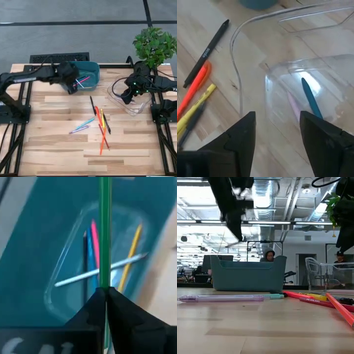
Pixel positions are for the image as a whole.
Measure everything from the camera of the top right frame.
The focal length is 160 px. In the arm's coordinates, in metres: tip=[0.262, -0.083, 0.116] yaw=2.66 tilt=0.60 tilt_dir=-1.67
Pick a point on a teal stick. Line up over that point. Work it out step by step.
Teal stick: at (310, 98)
Spot straight below the gripper: (292, 118)
Offset right in the image ≈ 0.027 m
Offset up in the image ≈ 0.029 m
Image right, in the arm's axes = (cos(yaw), sin(yaw)) = (cos(2.66), sin(2.66)) = (-0.886, 0.463)
Image up, in the arm's axes = (-sin(yaw), cos(yaw)) = (-0.463, -0.886)
Move = offset right * image right + offset up * image up = 0.027 * (-0.886, 0.463) + 0.029 * (-0.463, -0.886) = (-0.037, -0.013) m
Target = tip + move = (0.262, -0.083) + (-0.037, -0.013) = (0.225, -0.096) m
Length of the move = sqrt((-0.037)^2 + (-0.013)^2) = 0.039 m
Lined up already (within 0.02 m)? 0.039 >= 0.02, so no
